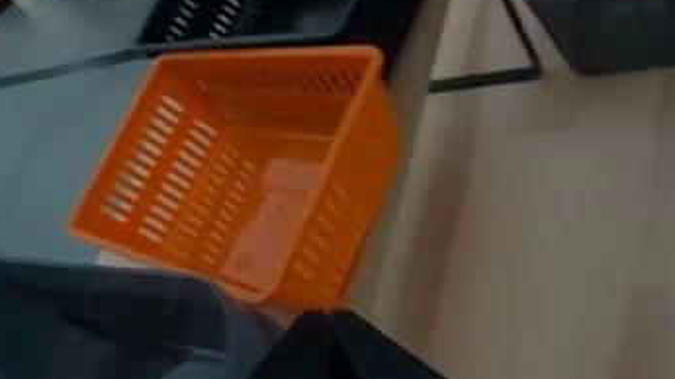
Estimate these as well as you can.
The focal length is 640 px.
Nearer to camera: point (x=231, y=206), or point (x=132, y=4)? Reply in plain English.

Point (x=231, y=206), it seems.

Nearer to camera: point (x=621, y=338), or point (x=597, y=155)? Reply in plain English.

Point (x=621, y=338), it seems.

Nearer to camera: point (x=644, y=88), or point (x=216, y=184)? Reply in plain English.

Point (x=216, y=184), it seems.

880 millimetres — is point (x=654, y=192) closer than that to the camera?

yep

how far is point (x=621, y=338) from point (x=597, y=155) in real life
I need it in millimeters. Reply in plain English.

Roughly 121 millimetres in a straight line.

